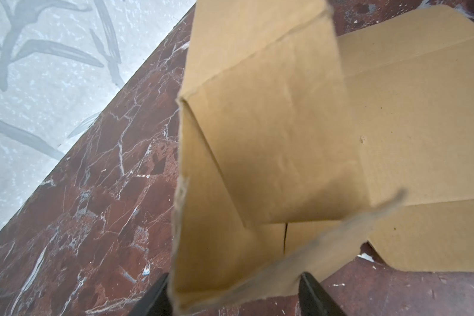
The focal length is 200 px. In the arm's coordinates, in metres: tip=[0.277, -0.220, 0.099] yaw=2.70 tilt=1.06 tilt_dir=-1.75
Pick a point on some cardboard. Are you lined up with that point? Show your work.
Cardboard: pixel (260, 98)
Where the gripper would land if lowered vertically: (279, 291)
Gap right in the image ≈ 0.034 m, after correcting for the viewing angle (in raw pixels, the point is left of the landing spot)
Gap up in the image ≈ 0.043 m
Image right, in the arm's axes = (cos(yaw), sin(yaw)) = (cos(2.70), sin(2.70)) = (-0.904, 0.427)
Image up, in the arm's axes = (-sin(yaw), cos(yaw)) = (-0.427, -0.904)
Move = gap right * image right + gap up * image up = 0.034 * (-0.904, 0.427) + 0.043 * (-0.427, -0.904) = (-0.049, -0.024) m
Target = tip + move = (0.277, -0.220) + (-0.049, -0.024) = (0.228, -0.244) m
Distance to move = sqrt((-0.049)^2 + (-0.024)^2) = 0.055 m
Lined up (within 0.02 m)? 0.055 >= 0.02, so no
